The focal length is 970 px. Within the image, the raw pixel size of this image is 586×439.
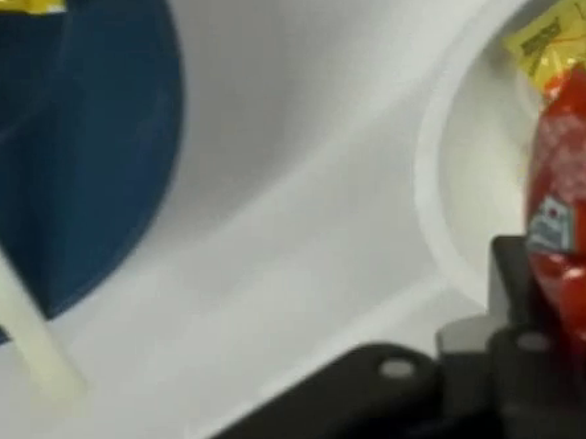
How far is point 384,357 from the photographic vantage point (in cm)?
12.1

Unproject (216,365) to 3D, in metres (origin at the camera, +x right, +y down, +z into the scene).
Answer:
(-0.030, 0.059, 0.398)

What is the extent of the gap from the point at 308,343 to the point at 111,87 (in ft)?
0.51

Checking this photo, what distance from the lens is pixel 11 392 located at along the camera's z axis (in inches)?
15.39

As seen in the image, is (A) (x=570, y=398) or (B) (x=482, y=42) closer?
(A) (x=570, y=398)

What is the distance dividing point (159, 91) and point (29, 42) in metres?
0.06

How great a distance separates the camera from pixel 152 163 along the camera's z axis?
273mm

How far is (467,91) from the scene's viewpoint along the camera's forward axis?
31.3 cm

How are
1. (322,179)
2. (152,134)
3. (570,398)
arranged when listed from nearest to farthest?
1. (570,398)
2. (152,134)
3. (322,179)

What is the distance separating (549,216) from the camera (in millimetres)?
160

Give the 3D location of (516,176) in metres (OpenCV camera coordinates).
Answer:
(0.079, -0.015, 0.336)

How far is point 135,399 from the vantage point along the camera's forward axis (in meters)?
0.40

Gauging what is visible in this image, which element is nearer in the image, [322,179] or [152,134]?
[152,134]

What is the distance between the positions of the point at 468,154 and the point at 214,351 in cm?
13.6

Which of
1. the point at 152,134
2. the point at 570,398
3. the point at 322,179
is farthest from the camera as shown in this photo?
the point at 322,179

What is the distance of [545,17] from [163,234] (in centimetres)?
15.4

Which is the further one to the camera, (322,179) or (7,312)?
(322,179)

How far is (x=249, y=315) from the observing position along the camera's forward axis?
38.4cm

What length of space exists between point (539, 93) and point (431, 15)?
0.151 feet

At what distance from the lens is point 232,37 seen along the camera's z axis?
1.020ft

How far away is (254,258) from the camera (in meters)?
0.37

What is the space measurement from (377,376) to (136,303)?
26.3 cm

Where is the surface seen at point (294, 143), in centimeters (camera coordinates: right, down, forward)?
(0.1, -2.7, 33.9)
